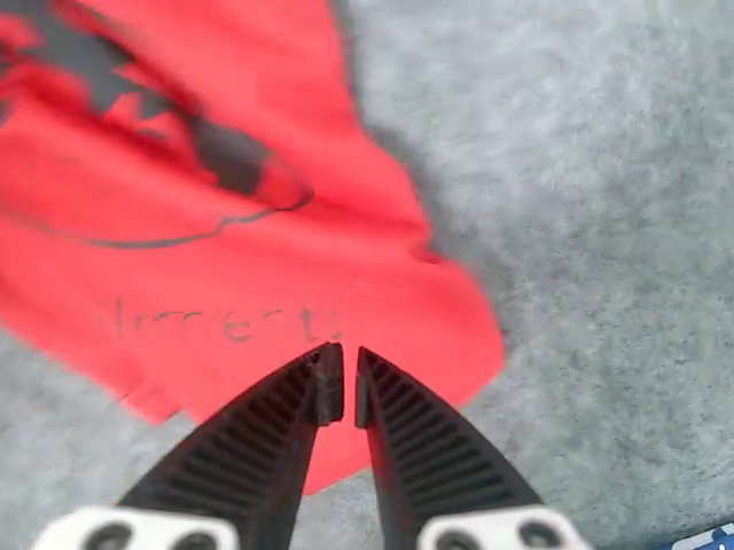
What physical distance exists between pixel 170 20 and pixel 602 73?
138 mm

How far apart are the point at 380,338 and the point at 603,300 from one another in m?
0.09

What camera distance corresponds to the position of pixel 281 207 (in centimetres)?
18.2

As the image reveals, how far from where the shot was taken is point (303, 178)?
0.18 meters

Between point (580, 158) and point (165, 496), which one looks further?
point (580, 158)

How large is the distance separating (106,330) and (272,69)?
0.12m

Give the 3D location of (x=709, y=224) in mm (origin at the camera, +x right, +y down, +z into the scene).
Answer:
(121, -19, 190)

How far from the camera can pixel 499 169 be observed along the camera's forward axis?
18.0cm

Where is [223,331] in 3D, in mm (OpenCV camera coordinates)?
(-60, 22, 199)

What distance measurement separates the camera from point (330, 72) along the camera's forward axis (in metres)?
0.17

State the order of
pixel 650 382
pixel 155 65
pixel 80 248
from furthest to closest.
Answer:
pixel 650 382 → pixel 80 248 → pixel 155 65

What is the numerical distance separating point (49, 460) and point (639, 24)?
27.9 cm

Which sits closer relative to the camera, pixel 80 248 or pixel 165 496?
pixel 165 496

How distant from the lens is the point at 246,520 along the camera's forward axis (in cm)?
7.8

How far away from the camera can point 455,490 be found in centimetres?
8.5

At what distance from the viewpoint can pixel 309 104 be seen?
0.555 feet

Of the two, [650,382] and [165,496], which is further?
[650,382]

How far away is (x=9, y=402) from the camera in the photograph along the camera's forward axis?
209mm

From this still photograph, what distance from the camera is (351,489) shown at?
0.757 ft

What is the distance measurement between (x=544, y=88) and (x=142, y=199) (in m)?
0.14

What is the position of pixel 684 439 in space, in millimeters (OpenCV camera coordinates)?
(132, 71, 224)

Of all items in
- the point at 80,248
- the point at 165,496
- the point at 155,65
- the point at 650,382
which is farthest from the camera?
the point at 650,382
